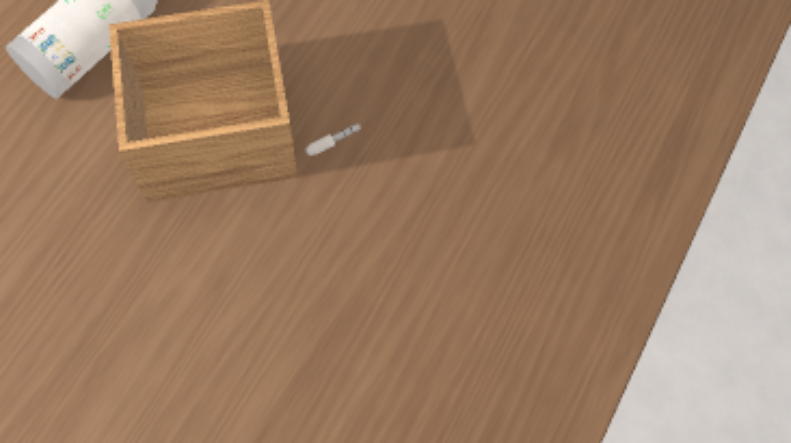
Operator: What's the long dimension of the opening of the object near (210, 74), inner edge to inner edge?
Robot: 5in
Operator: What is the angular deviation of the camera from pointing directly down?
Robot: 20 degrees
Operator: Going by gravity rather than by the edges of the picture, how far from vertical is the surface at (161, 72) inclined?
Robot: 0 degrees
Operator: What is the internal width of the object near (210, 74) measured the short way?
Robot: 4in
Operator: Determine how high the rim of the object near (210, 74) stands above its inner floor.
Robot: 4in
